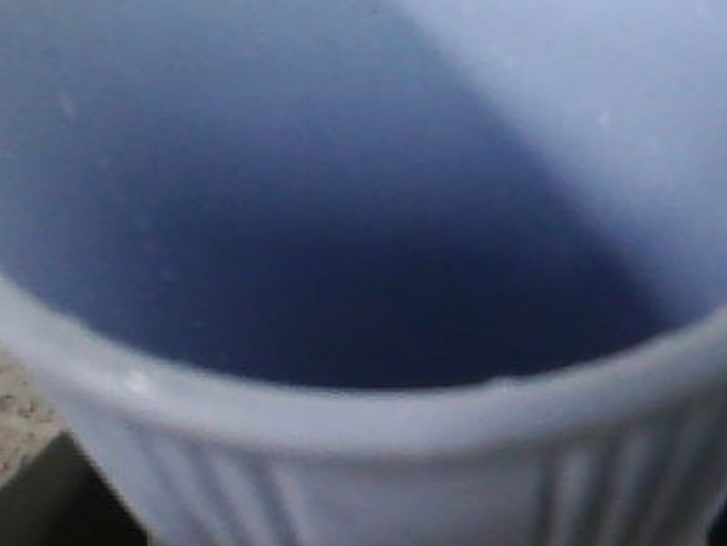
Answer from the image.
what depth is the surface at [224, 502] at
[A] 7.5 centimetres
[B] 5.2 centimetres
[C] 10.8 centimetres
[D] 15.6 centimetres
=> [A]
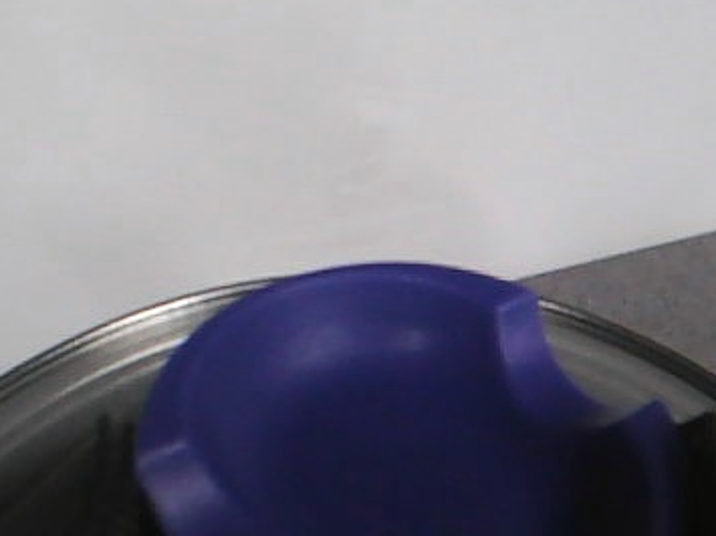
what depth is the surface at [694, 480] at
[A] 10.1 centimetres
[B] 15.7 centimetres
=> [A]
